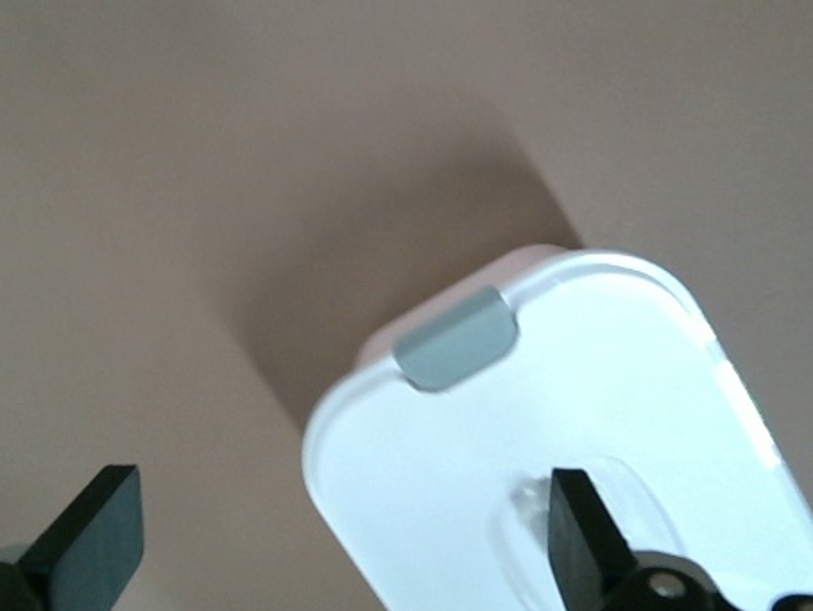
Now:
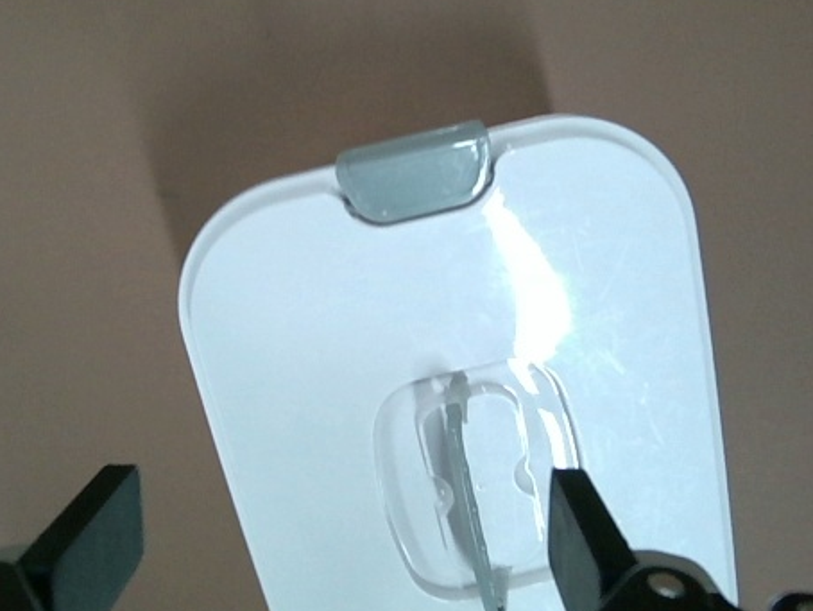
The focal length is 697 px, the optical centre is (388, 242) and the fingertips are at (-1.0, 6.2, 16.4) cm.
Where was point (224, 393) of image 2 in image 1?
[365, 547]
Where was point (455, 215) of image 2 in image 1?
[498, 366]
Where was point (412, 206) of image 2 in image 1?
[463, 369]
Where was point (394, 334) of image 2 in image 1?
[481, 465]
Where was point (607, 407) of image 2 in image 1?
[673, 469]
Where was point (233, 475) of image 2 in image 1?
[391, 606]
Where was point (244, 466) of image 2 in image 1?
[398, 596]
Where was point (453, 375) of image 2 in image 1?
[538, 481]
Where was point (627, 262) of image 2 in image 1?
[650, 357]
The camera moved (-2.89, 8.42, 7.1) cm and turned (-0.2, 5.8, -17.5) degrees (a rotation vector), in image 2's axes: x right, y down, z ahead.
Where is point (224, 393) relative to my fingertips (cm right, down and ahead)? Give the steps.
In image 1: (365, 547)
Lens distortion: small
Without the rotation = (365, 547) rotated by (0.2, -5.8, 17.5) degrees = (203, 517)
Disparity in y = 517 - 393 = 124 px
Pixels from centre = 517 - 242 = 275 px
Depth = (focal length * move down - pixels from centre * move ahead) / disparity = (697 * 8.42 - 275 * 7.1) / 124 = (5868.74 - 1952.5) / 124 = 3916.24 / 124 = 31.6 cm
Right of the camera = (x - centre x) * depth / focal length = (224 - 388) * 31.6 / 697 = -7.4 cm
Down from the camera = (y - centre y) * depth / focal length = (393 - 242) * 31.6 / 697 = 6.8 cm
Offset = (right, down, depth) - fingertips = (-7.4, 6.8, 31.6) - (-1.0, 6.2, 16.4) = (-6.4, 0.6, 15.2) cm
Between the fingers? no
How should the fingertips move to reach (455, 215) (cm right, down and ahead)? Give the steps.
In image 1: (498, 366)
Lens distortion: small
Without the rotation = (498, 366) rotated by (0.2, -5.8, 17.5) degrees = (386, 379)
Disparity in y = 379 - 215 = 164 px
Pixels from centre = 379 - 242 = 137 px
Depth = (focal length * move down - pixels from centre * move ahead) / disparity = (697 * 8.42 - 137 * 7.1) / 164 = (5868.74 - 972.7) / 164 = 4896.04 / 164 = 29.9 cm
Right of the camera = (x - centre x) * depth / focal length = (455 - 388) * 29.9 / 697 = 2.9 cm
Down from the camera = (y - centre y) * depth / focal length = (215 - 242) * 29.9 / 697 = -1.2 cm
Offset = (right, down, depth) - fingertips = (2.9, -1.2, 29.9) - (-1.0, 6.2, 16.4) = (3.9, -7.4, 13.5) cm
Between the fingers? no
